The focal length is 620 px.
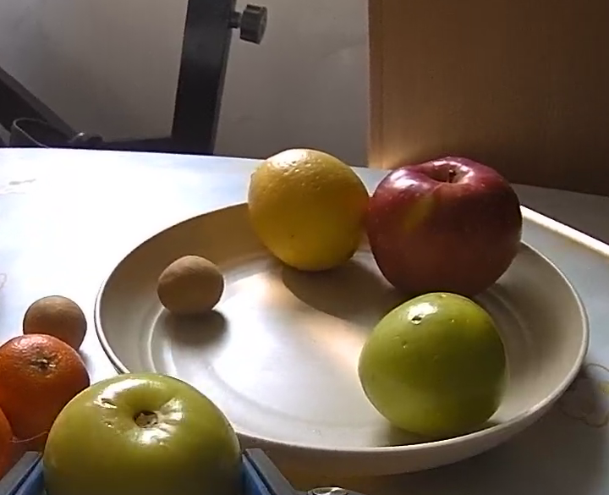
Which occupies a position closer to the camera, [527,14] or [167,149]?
[527,14]

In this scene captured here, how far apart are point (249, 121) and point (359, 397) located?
957mm

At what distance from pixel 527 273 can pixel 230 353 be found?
0.443 ft

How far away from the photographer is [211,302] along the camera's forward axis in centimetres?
26.0

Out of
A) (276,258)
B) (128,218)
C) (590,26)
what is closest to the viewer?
(276,258)

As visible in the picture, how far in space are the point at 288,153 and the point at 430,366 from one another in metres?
0.152

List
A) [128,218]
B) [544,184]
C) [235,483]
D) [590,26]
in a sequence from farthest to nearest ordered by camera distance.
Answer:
[544,184]
[590,26]
[128,218]
[235,483]

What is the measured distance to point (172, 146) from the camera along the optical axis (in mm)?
877

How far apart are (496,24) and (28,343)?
1.329ft

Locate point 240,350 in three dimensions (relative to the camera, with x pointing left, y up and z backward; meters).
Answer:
(0.025, -0.040, -0.244)

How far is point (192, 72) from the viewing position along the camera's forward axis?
0.831 m

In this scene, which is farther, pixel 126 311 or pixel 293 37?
pixel 293 37

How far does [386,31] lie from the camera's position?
1.549 ft

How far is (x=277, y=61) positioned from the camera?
3.540 ft

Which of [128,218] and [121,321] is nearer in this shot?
[121,321]

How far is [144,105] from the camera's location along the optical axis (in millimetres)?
1161

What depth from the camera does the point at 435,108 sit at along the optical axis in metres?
0.488

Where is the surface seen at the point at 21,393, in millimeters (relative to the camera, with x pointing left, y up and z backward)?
(88, -46, -182)

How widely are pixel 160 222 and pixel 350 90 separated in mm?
763

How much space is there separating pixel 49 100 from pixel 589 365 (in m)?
1.195

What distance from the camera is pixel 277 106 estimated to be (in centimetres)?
110.6

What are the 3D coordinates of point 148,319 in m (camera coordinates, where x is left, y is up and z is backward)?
(0.064, -0.029, -0.253)

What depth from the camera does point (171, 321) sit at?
25.9 cm
